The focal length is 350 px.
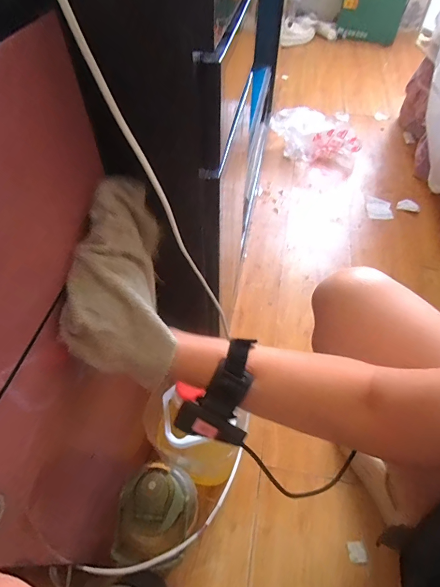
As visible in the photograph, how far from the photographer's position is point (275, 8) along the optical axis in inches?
40.14

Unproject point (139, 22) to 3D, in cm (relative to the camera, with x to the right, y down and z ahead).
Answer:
(-6.2, -20.9, 26.9)

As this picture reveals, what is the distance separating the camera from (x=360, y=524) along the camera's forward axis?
644 mm

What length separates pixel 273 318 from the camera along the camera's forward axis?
926mm

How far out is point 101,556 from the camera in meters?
0.537

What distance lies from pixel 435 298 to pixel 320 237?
371mm

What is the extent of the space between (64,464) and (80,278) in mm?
394

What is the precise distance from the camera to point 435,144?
949mm

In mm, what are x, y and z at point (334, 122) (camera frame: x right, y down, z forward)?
(394, -588, 1194)

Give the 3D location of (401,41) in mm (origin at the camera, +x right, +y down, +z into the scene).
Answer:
(962, -1336, 1846)

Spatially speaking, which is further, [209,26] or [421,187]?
[421,187]

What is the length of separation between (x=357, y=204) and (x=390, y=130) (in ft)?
1.768

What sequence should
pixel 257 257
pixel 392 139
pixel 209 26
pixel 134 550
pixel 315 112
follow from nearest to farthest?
1. pixel 209 26
2. pixel 134 550
3. pixel 257 257
4. pixel 315 112
5. pixel 392 139

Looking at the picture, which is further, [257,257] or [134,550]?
[257,257]

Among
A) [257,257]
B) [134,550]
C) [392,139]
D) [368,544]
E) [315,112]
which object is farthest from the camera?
[392,139]

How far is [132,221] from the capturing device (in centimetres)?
37.3

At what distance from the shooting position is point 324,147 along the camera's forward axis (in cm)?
127.5

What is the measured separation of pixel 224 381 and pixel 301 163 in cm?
115.1

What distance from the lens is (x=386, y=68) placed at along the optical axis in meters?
1.732

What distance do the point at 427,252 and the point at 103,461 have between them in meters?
1.025

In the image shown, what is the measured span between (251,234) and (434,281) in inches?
21.68

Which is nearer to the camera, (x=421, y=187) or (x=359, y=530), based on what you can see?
(x=359, y=530)

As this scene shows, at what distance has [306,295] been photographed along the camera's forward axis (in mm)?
964
